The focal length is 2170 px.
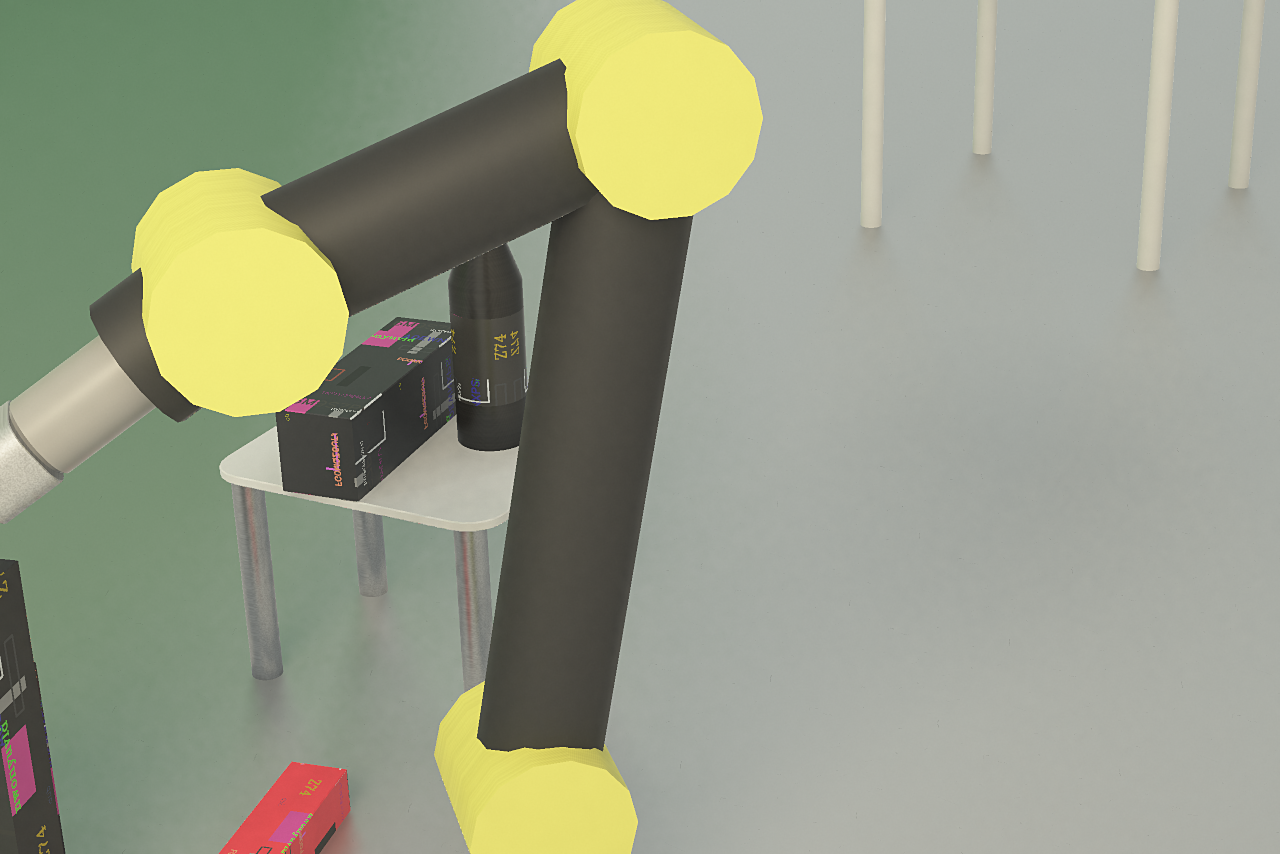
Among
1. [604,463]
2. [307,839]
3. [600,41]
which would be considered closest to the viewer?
[600,41]

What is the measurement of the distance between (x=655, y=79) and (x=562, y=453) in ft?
0.770

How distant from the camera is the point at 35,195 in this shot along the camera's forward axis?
122.48 inches

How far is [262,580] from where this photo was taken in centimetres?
179.1

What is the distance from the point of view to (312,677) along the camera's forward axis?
183.0 centimetres

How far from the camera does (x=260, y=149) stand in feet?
10.824

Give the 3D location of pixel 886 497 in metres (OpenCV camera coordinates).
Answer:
(0.241, 0.069, 2.123)

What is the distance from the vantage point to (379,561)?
1949 mm

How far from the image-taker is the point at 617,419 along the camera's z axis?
127.8cm

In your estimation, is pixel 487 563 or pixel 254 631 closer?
pixel 487 563

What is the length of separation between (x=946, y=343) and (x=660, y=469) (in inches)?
18.36

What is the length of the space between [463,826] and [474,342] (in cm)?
49.3

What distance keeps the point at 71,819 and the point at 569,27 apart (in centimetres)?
76.4

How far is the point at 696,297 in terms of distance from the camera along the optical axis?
8.711 feet

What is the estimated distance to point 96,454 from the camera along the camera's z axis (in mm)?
2266

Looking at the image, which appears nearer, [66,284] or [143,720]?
[143,720]

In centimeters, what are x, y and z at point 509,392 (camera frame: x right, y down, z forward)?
(-10.6, -2.8, 176.1)

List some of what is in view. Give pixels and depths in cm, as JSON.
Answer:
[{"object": "bottle", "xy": [488, 350], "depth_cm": 174.1}]
